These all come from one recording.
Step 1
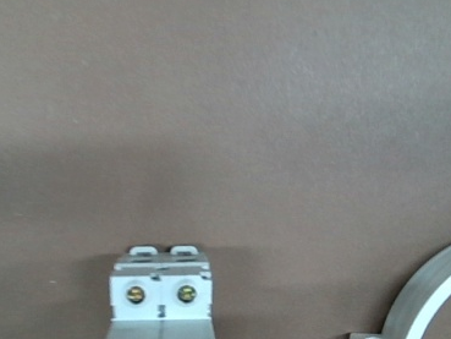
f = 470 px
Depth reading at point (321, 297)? 21.0 centimeters
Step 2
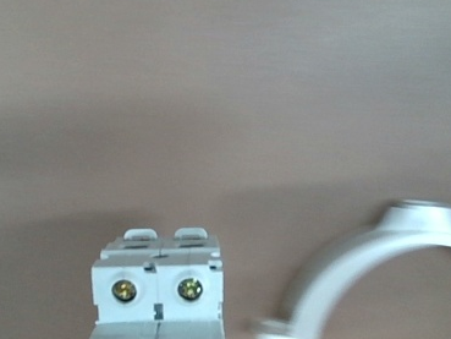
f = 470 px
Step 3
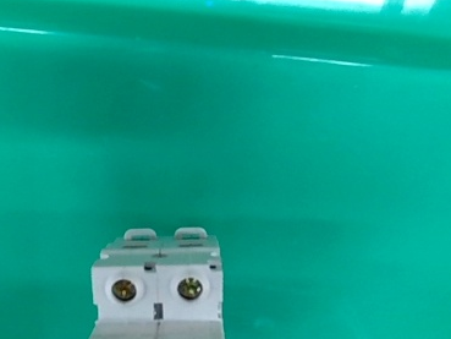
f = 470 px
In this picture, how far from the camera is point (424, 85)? 17.1 centimeters
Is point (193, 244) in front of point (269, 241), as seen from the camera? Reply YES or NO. YES
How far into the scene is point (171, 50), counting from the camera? 16.7 centimeters
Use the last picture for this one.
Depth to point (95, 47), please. 16.6 centimeters
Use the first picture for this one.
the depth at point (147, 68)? 19.5 centimeters
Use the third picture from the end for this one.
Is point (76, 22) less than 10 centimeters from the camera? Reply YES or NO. NO
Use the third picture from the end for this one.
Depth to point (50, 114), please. 19.3 centimeters
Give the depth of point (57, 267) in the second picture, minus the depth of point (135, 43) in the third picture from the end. 3.6 centimeters
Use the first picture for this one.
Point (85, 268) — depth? 19.9 centimeters
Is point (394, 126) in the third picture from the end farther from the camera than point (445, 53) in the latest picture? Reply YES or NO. YES
